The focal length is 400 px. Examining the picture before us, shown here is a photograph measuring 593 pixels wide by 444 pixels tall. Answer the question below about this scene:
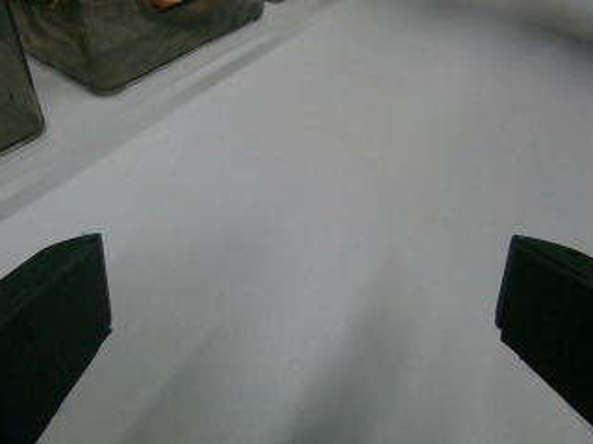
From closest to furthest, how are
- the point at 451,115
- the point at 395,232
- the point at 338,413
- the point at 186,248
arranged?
the point at 338,413, the point at 186,248, the point at 395,232, the point at 451,115

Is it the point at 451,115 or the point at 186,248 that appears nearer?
the point at 186,248

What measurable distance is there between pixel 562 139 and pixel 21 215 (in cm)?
29.1

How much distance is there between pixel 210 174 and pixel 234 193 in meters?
0.015

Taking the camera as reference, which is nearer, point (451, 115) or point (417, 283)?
point (417, 283)

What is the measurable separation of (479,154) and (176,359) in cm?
19.0

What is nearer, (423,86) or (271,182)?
(271,182)

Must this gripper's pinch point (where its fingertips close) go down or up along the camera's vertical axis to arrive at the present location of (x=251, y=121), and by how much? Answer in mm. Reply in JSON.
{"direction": "up", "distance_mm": 60}

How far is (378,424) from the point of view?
0.126 meters

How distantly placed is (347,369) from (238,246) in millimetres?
60

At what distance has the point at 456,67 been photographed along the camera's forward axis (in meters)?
0.291

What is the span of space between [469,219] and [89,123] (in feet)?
0.608

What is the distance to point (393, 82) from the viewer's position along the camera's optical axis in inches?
10.30

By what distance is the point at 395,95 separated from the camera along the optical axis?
0.252 metres

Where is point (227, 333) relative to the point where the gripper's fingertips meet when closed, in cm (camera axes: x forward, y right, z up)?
(2.0, -2.5, -3.0)

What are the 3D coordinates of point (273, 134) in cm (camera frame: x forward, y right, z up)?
(20.6, -1.2, 4.5)

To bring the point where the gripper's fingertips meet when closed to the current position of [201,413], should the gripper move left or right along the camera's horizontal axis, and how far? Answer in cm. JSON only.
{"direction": "left", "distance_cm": 2.9}

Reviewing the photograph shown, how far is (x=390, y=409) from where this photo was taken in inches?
5.09

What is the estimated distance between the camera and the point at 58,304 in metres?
0.065

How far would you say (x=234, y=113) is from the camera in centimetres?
21.1

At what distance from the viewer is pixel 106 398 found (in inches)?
4.46

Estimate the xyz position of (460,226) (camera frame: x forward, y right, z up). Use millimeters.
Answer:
(188, 74, -2)

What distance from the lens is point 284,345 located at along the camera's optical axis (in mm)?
135

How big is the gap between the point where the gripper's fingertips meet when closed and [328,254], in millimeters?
52

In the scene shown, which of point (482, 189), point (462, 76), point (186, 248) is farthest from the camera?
point (462, 76)

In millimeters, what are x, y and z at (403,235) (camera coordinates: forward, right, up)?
(178, 46, -6)

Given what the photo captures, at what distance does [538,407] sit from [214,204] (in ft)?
0.453
